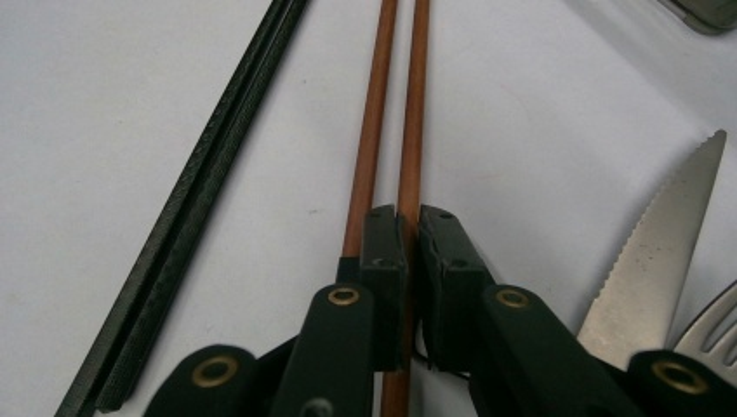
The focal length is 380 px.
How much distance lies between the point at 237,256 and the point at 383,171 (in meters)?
0.05

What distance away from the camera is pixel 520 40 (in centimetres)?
13.7

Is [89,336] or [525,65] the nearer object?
[89,336]

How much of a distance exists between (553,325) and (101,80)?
0.521 ft

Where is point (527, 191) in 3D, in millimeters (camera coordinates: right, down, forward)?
(50, -5, 118)

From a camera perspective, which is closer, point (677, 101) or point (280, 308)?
point (280, 308)

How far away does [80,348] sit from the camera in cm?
10.4

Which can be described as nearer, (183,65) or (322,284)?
(322,284)

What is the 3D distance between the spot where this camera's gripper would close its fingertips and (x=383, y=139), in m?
0.03

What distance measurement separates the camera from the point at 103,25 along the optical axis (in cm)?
14.3

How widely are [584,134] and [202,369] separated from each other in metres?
0.13

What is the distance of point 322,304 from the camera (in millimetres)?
63

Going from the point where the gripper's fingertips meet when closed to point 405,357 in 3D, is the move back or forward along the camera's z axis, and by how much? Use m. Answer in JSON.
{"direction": "back", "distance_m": 0.028}

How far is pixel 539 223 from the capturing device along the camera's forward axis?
0.11 m

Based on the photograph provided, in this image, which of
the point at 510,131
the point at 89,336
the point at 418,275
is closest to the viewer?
the point at 418,275

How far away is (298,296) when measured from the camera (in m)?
0.11

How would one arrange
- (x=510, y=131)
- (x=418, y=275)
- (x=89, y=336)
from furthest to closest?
(x=510, y=131), (x=89, y=336), (x=418, y=275)

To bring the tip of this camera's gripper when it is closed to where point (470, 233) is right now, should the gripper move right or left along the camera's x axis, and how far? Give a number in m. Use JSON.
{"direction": "right", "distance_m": 0.022}

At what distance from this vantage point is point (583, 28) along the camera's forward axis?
139 millimetres

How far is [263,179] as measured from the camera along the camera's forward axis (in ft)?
0.39

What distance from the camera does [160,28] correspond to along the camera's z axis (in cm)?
14.2

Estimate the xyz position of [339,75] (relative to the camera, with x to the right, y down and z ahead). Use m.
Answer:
(-0.010, -0.047, 0.133)

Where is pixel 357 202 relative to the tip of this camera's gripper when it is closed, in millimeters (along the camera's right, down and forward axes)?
(-12, -8, 1)

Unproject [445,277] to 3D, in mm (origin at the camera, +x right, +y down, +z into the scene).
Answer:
(14, 13, 70)

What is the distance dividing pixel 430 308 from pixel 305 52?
4.11 inches

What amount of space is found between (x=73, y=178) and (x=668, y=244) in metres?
0.18

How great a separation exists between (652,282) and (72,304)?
0.536 ft
